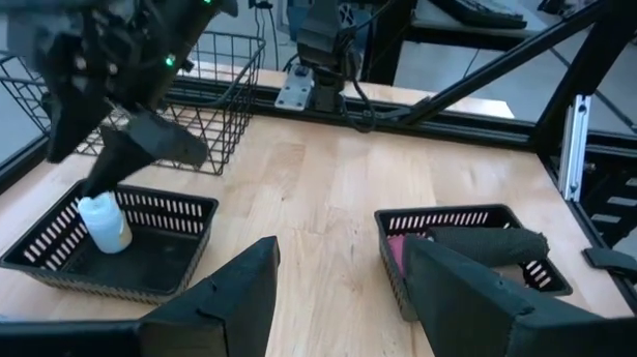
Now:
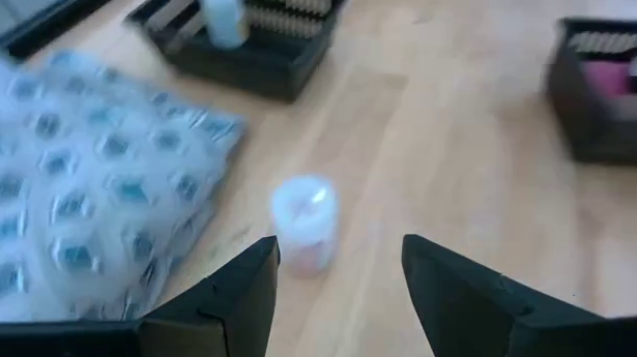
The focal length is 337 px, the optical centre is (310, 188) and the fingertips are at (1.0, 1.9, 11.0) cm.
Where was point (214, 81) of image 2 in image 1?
[99, 295]
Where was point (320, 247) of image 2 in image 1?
out of view
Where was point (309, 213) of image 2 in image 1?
out of view
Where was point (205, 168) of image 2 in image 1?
out of view
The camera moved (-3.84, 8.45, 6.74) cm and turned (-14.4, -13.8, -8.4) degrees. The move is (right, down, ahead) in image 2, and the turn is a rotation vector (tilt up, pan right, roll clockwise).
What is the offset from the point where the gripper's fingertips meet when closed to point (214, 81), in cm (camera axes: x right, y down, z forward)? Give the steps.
Match in image 1: (99, 295)
Lens distortion: small
Without the rotation = (99, 295) rotated by (14.4, 13.8, 8.4) degrees = (198, 179)
Parallax in y = 179 − 81 = 98 px
Pixels from centre = 179 − 188 = -9 px
Depth = (focal length × move down − pixels from centre × move ahead) / parallax = (337 × 8.45 − (-9) × 6.74) / 98 = (2847.65 − (-60.66)) / 98 = 2908.31 / 98 = 29.7 cm
Right of the camera = (x − centre x) × depth / focal length = (214 − 310) × 29.7 / 337 = -8.5 cm
Down from the camera = (y − centre y) × depth / focal length = (81 − 188) × 29.7 / 337 = -9.4 cm
Offset = (right, down, depth) − fingertips = (-8.5, -9.4, 29.7) − (1.0, 1.9, 11.0) = (-9.5, -11.3, 18.7) cm
Between the fingers? no
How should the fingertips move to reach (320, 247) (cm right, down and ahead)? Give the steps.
Match in image 1: out of view, so can't triangulate
Estimated depth ≈ 17.4 cm
Right of the camera = (x − centre x) × depth / focal length = (320 − 310) × 17.4 / 337 = 0.5 cm
Down from the camera = (y − centre y) × depth / focal length = (247 − 188) × 17.4 / 337 = 3.0 cm
Offset = (right, down, depth) − fingertips = (0.5, 3.0, 17.4) − (1.0, 1.9, 11.0) = (-0.5, 1.1, 6.4) cm
Between the fingers? no
